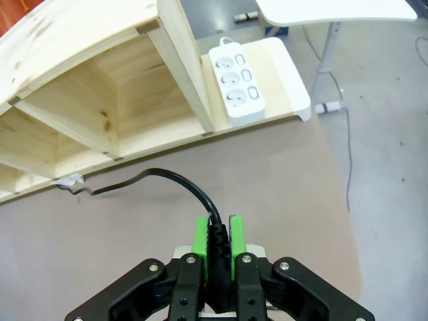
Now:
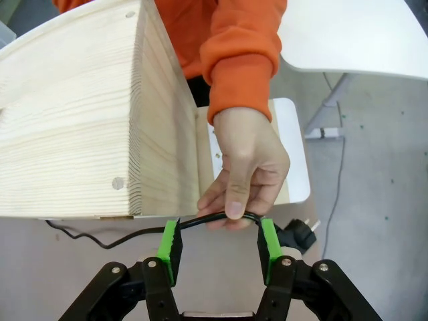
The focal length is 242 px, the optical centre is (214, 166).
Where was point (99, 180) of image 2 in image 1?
[136, 10]
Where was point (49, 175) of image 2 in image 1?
[96, 25]
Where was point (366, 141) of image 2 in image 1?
[368, 109]
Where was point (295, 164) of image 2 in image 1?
[291, 82]
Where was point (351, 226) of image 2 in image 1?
[370, 192]
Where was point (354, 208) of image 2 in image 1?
[369, 174]
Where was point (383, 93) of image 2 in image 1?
[376, 64]
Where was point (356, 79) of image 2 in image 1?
[348, 56]
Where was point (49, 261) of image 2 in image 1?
[71, 227]
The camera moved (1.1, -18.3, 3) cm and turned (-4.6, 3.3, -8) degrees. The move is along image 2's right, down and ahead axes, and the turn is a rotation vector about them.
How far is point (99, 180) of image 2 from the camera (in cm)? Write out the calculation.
In image 1: (136, 10)
Lens distortion: too large to triangulate
Depth ~ 14.3 cm
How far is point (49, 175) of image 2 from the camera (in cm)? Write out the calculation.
In image 1: (96, 25)
Lens distortion: too large to triangulate
Depth ~ 14.8 cm
